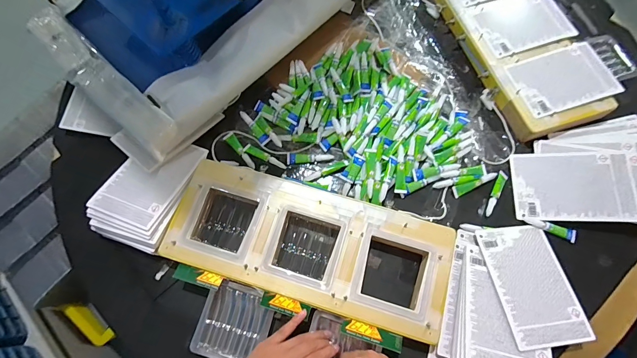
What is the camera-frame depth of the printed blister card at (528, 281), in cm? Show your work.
Edge pixels: (512, 226), (558, 346)
Actual size across the line of sight ≈ 19.0 cm
Size in the image = √((558 - 512)² + (346 - 226)²) = 129 px
Focal length ≈ 320 px
Depth = focal length × actual size / size in the image = 320 × 19.0 / 129 = 47.1 cm
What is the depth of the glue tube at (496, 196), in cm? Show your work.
Edge pixels: (504, 173), (485, 216)
Actual size across the line of sight ≈ 7.9 cm
Size in the image = √((504 - 485)² + (216 - 173)²) = 47 px
Depth = focal length × actual size / size in the image = 320 × 7.9 / 47 = 53.8 cm
